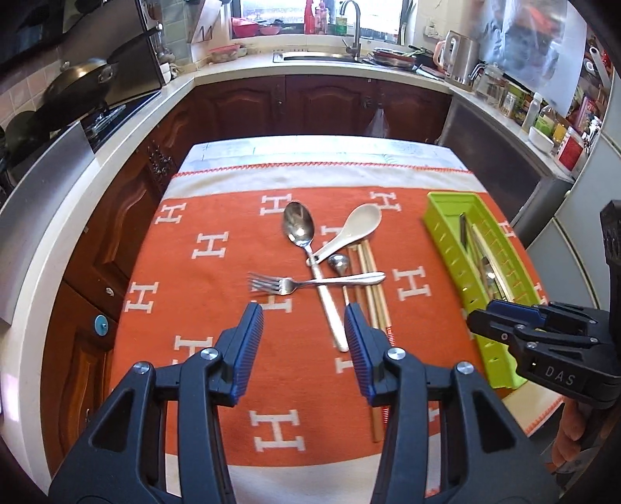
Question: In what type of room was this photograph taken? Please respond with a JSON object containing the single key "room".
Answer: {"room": "kitchen"}

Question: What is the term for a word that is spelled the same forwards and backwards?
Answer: A palindrome

Question: If you stretched a string from the small spoon at <338, 263> straight to point <264, 47>, how long would it be? In centimetres, please.
Answer: 136.3 cm

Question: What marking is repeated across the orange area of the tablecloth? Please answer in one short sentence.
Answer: The orange area bears repeated white markings shaped like the letter H.

Question: The orange cloth at <188, 307> and point <337, 78>: distance? In centimetres, please.
Answer: 92.1 cm

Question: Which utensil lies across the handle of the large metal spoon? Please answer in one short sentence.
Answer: A metal fork lies across the handle of the large metal spoon.

